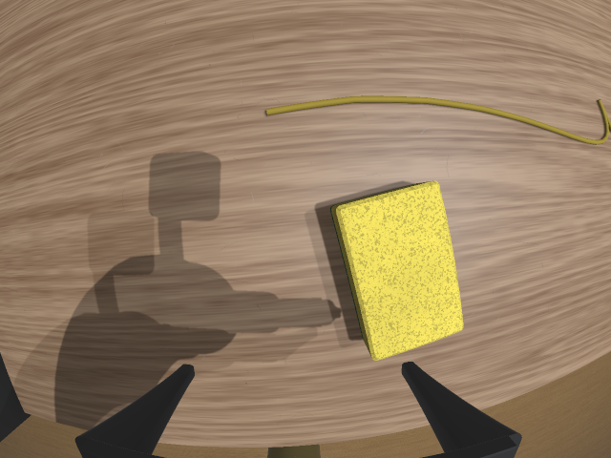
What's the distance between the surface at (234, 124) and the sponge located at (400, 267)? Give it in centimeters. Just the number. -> 12.8
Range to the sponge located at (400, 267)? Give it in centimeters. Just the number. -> 15.9
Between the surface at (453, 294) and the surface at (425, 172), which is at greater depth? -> surface at (425, 172)
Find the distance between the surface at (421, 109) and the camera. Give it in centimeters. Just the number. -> 18.3
